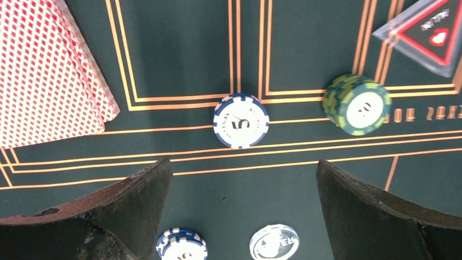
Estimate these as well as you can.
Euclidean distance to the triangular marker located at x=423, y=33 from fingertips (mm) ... 154
